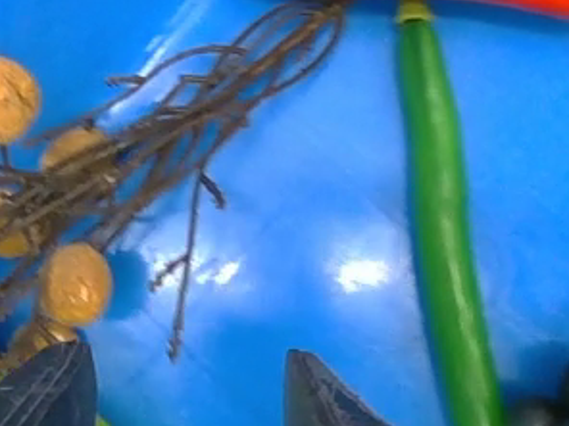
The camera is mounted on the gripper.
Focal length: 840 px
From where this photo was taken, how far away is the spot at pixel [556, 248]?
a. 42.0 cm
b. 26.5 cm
b
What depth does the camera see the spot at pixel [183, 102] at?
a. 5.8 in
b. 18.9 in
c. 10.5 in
c
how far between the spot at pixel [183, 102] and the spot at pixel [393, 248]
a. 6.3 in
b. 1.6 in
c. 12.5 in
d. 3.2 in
d
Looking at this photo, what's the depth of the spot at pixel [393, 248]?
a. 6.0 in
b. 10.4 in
b
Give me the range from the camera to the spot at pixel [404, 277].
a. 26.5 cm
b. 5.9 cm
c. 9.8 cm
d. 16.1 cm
a
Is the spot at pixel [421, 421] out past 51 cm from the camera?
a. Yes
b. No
b
